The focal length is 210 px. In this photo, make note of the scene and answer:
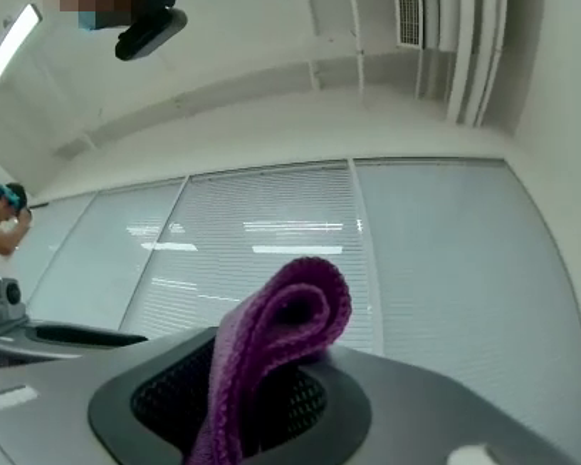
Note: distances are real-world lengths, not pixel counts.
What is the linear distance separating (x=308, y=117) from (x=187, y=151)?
97.4 centimetres

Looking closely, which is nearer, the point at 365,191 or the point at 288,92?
the point at 365,191

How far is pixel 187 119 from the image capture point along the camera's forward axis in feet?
6.259

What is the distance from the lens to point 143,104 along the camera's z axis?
5.643 feet

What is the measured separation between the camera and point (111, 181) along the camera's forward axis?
149.2 cm

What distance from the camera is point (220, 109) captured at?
1861 mm

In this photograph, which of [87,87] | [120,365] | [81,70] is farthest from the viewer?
[87,87]

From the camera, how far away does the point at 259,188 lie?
3.820ft

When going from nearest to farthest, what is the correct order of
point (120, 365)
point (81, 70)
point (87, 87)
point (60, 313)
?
point (120, 365) → point (60, 313) → point (81, 70) → point (87, 87)

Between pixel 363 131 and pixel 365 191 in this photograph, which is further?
pixel 363 131

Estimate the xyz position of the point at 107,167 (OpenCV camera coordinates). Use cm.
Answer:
(-189.5, -70.0, 168.0)

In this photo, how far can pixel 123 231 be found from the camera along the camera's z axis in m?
1.125

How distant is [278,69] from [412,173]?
1391 millimetres

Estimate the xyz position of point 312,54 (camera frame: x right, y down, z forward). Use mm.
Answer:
(249, -1384, 1444)

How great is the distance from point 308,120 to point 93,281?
5.855ft

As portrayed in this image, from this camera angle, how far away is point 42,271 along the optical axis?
0.996 metres

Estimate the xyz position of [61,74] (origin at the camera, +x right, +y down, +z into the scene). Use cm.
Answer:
(-244.0, -183.9, 118.3)

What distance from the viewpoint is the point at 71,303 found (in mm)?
835

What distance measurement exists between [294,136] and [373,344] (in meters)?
1.240

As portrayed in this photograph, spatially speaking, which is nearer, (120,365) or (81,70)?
(120,365)

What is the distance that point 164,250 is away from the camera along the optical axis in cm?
100.3

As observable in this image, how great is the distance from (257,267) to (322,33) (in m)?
1.737

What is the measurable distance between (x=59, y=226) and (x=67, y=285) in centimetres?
95.7
